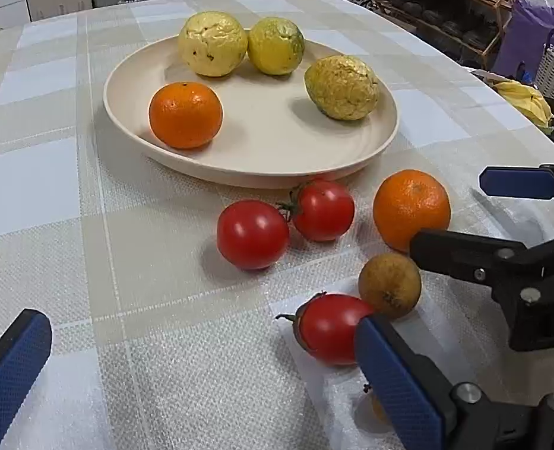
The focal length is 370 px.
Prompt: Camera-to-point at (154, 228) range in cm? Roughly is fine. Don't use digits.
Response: eighteen centimetres

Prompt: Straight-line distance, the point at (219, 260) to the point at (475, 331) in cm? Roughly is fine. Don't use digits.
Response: fourteen centimetres

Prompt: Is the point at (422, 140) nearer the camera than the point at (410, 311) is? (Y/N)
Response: N

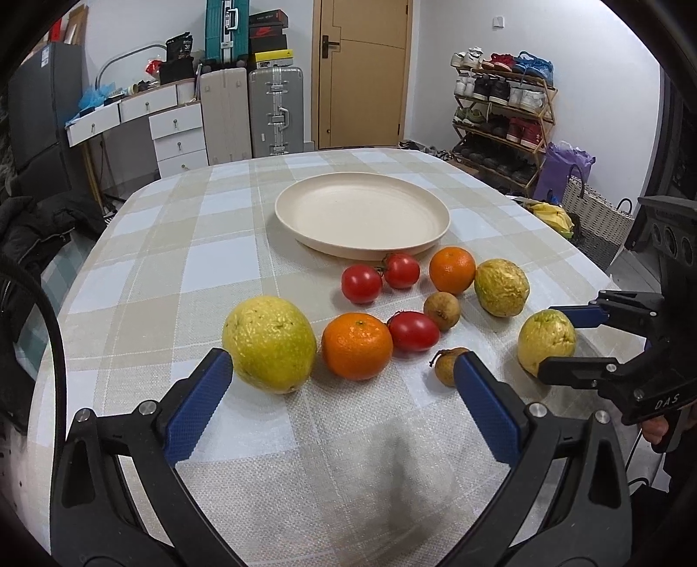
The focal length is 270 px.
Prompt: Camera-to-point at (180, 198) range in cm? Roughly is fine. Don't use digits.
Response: thirty-eight centimetres

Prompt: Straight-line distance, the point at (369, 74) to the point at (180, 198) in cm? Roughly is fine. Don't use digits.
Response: two hundred thirty-five centimetres

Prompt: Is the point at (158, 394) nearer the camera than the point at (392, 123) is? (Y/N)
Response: Y

